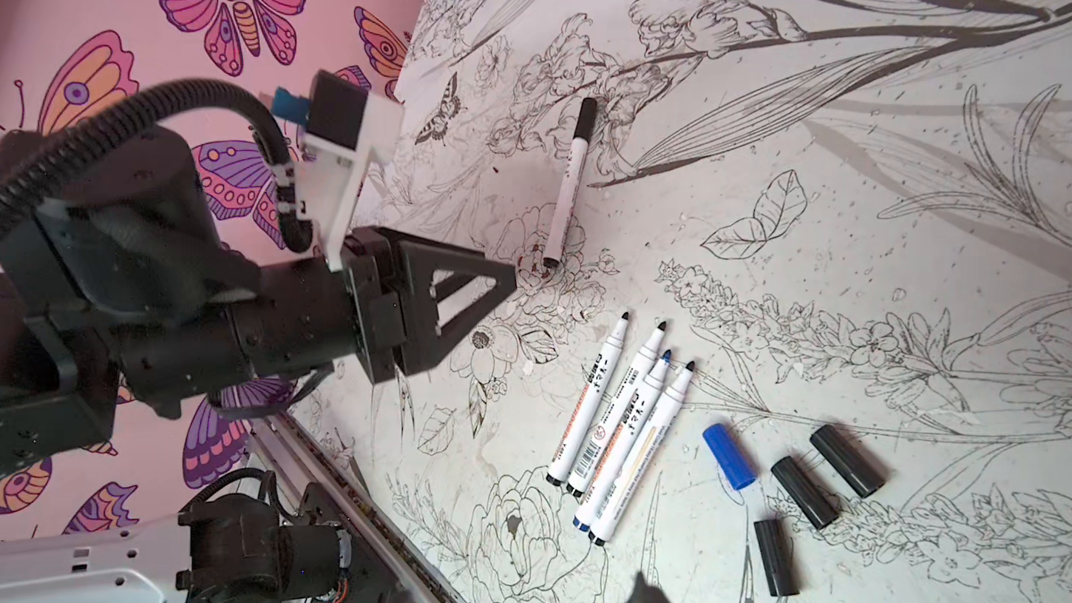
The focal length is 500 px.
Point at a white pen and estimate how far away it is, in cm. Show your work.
Pixel: (651, 435)
Opposite edges: (595, 542), (691, 361)
Span in pixels = √((691 - 595)² + (542 - 361)²) = 205 px
Actual span ≈ 12.4 cm
Distance = focal length · actual span / span in pixels = 500 · 12.4 / 205 = 30.2 cm
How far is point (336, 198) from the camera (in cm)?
26.3
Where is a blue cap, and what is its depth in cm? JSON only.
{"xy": [725, 450], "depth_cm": 28.2}
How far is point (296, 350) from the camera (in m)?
0.26
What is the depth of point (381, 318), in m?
0.26
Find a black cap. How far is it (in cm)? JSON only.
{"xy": [834, 447], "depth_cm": 24.8}
